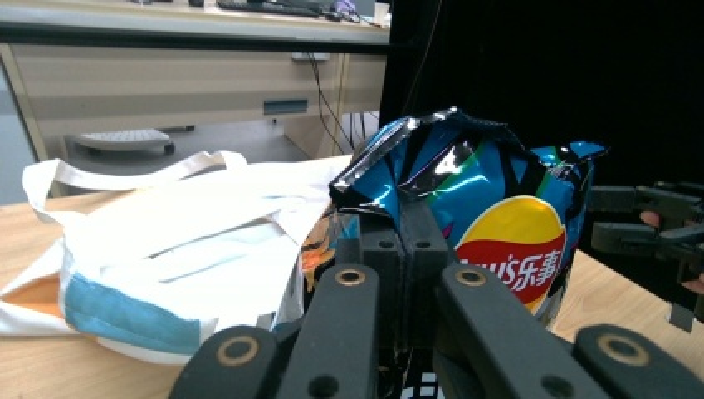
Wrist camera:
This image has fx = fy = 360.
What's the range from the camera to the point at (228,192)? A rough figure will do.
42 centimetres
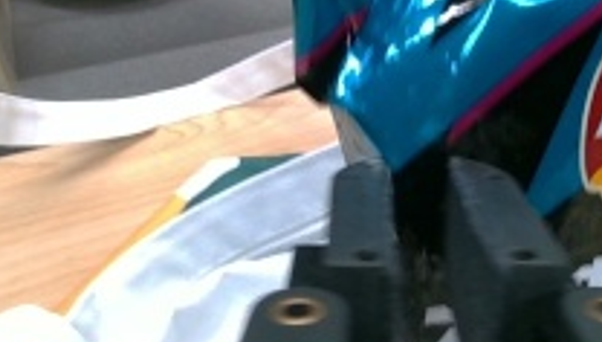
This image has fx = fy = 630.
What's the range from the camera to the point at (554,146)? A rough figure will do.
11 centimetres
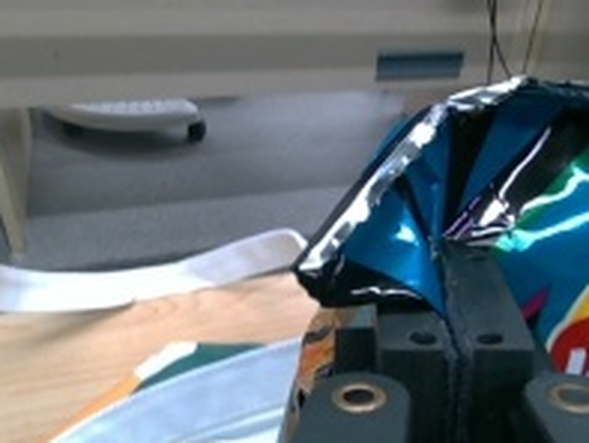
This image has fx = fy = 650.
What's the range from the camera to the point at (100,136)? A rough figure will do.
191 centimetres
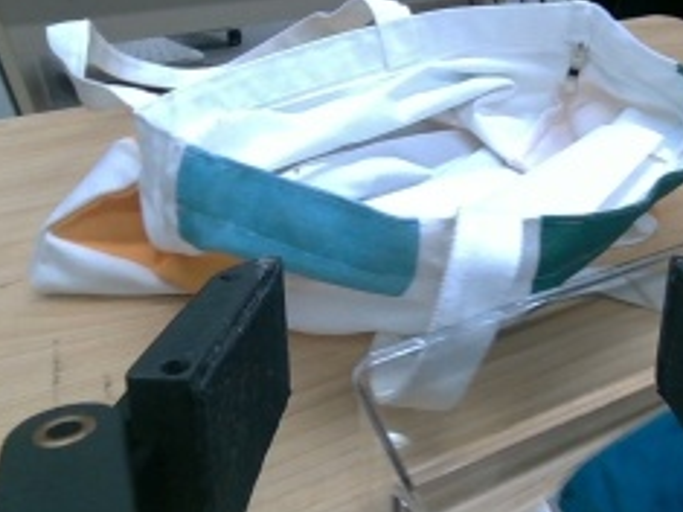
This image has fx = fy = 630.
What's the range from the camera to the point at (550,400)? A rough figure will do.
27 centimetres
